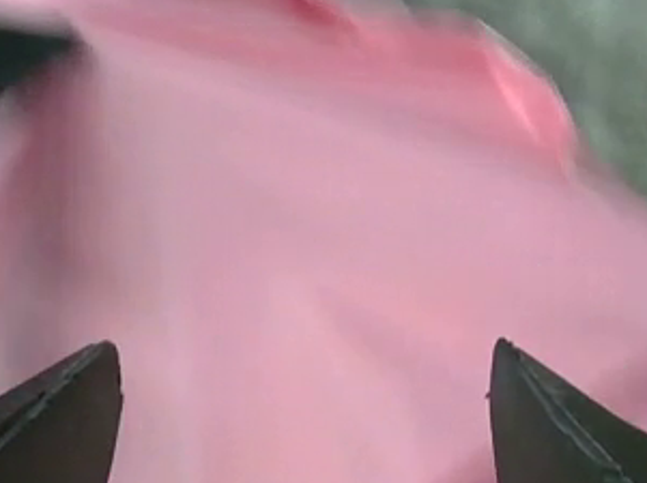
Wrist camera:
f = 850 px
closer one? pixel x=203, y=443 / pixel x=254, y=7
pixel x=203, y=443
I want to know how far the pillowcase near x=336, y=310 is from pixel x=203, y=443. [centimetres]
6.5
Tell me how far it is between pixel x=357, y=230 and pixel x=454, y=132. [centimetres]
4.9
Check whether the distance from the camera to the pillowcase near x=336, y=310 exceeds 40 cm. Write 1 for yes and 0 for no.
0
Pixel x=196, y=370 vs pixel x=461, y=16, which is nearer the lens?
pixel x=196, y=370
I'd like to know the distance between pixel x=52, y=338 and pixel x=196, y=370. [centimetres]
6.9
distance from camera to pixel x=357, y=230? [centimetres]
29.3
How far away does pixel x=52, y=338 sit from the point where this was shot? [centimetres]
32.9
